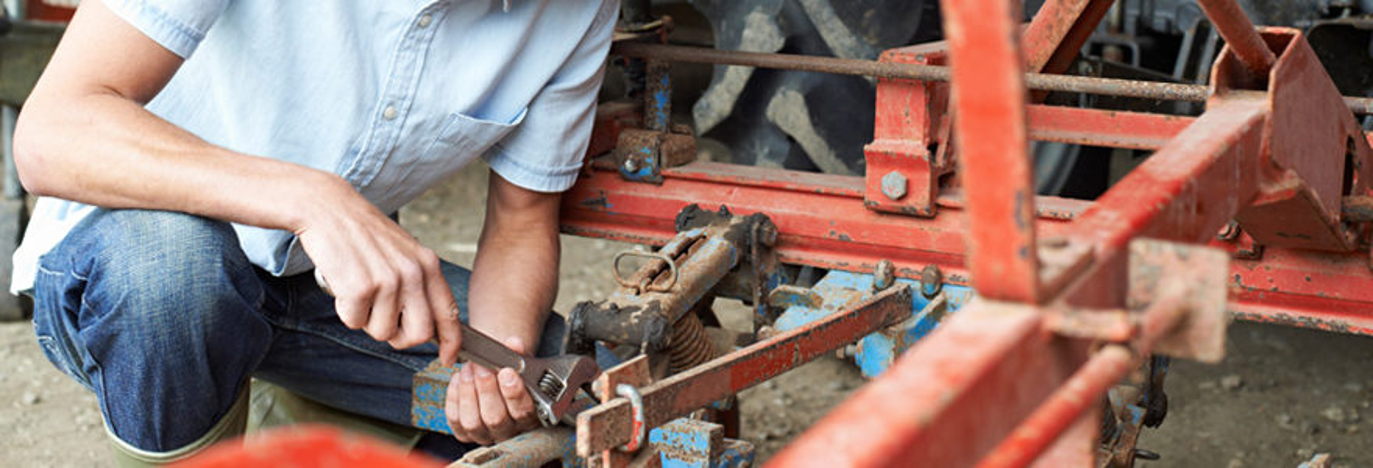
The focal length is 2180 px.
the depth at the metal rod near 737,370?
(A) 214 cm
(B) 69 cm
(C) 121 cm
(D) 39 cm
A

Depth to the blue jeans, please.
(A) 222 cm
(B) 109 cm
A

